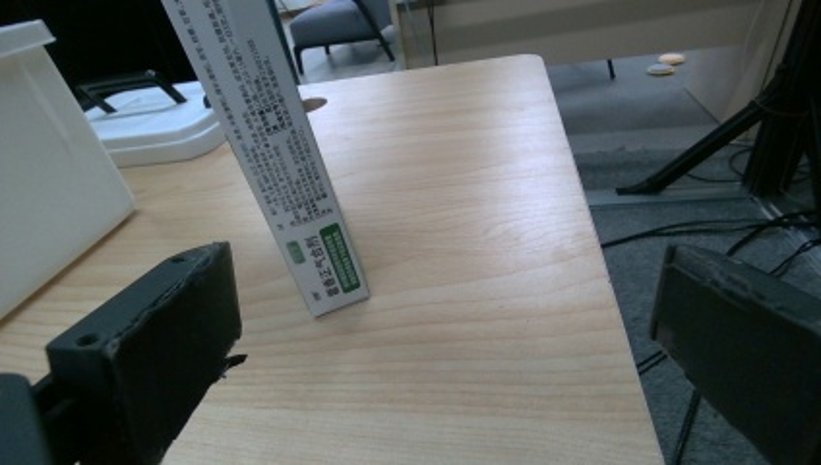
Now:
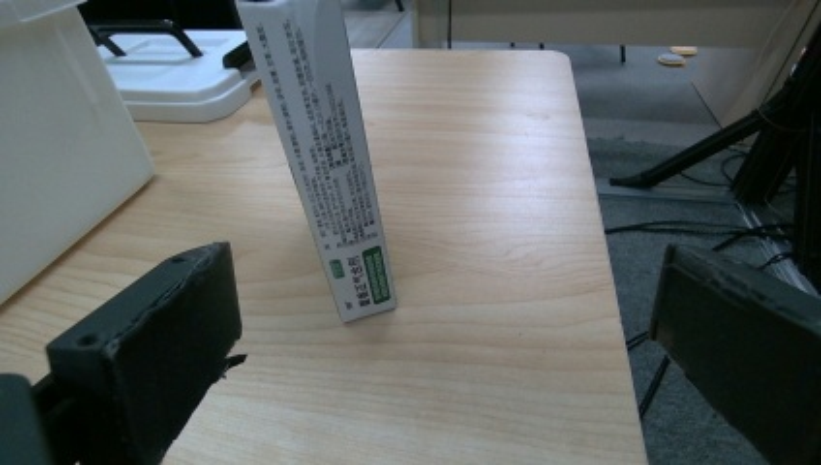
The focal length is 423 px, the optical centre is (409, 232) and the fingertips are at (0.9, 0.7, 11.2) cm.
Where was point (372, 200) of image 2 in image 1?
[320, 171]
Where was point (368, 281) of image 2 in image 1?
[332, 266]
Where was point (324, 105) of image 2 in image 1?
[249, 63]
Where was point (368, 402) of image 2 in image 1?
[338, 392]
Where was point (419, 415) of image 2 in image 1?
[392, 399]
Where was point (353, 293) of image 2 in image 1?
[318, 280]
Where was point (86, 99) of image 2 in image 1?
[57, 135]
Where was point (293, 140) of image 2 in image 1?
[224, 105]
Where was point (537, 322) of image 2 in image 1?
[519, 293]
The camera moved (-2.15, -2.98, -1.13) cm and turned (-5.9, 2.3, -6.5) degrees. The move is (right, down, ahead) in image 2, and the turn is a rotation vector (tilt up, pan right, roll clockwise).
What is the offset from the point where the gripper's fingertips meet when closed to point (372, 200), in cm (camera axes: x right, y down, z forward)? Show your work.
Same point in image 1: (320, 171)
Lens distortion: small
Corrected for the turn = (320, 171) rotated by (5.9, -2.3, 6.5) degrees = (310, 114)
Parallax in y = 114 - 200 = -86 px
Pixels from centre = 114 - 232 = -118 px
Depth = (focal length · move down - pixels from centre · move ahead) / parallax = (423 · (-2.98) - (-118) · (-1.13)) / (-86) = (-1260.54 - 133.34) / (-86) = -1393.88 / (-86) = 16.2 cm
Right of the camera = (x - centre x) · depth / focal length = (372 - 409) · 16.2 / 423 = -1.4 cm
Down from the camera = (y - centre y) · depth / focal length = (200 - 232) · 16.2 / 423 = -1.2 cm
From the fingertips = (right, down, depth) - fingertips = (-1.4, -1.2, 16.2) - (0.9, 0.7, 11.2) = (-2.3, -1.9, 5.0) cm
Would the fingertips close on that exact spot? no
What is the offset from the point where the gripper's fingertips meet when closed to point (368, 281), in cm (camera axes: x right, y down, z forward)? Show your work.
Same point in image 1: (332, 266)
Lens distortion: small
Corrected for the turn = (332, 266) rotated by (5.9, -2.3, 6.5) degrees = (314, 213)
Parallax in y = 213 - 281 = -68 px
Pixels from centre = 213 - 232 = -19 px
Depth = (focal length · move down - pixels from centre · move ahead) / parallax = (423 · (-2.98) - (-19) · (-1.13)) / (-68) = (-1260.54 - 21.47) / (-68) = -1282.01 / (-68) = 18.9 cm
Right of the camera = (x - centre x) · depth / focal length = (368 - 409) · 18.9 / 423 = -1.8 cm
Down from the camera = (y - centre y) · depth / focal length = (281 - 232) · 18.9 / 423 = 2.2 cm
From the fingertips = (right, down, depth) - fingertips = (-1.8, 2.2, 18.9) - (0.9, 0.7, 11.2) = (-2.7, 1.5, 7.7) cm
Would the fingertips close on that exact spot? no
